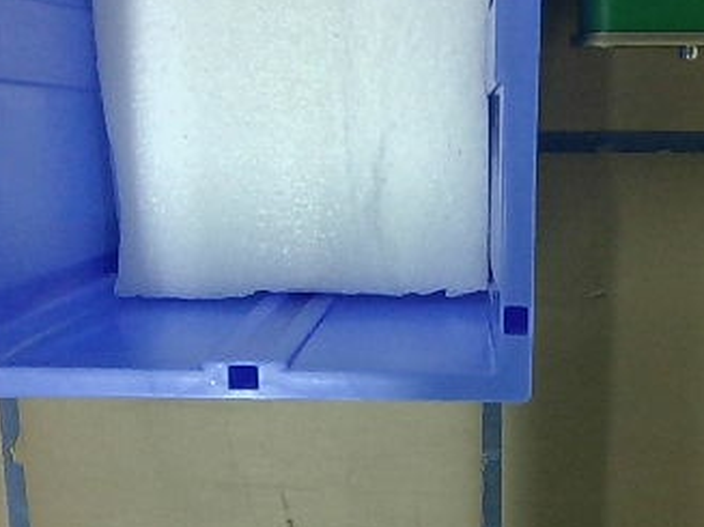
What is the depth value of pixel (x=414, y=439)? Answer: Roughly 49.4 cm from the viewpoint.
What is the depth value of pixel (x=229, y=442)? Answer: Roughly 50.5 cm from the viewpoint.
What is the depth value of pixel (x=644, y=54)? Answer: Roughly 45.6 cm from the viewpoint.
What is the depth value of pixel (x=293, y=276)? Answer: Roughly 45.5 cm from the viewpoint.
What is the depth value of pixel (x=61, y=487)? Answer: Roughly 51.8 cm from the viewpoint.
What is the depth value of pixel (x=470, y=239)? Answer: Roughly 44.5 cm from the viewpoint.
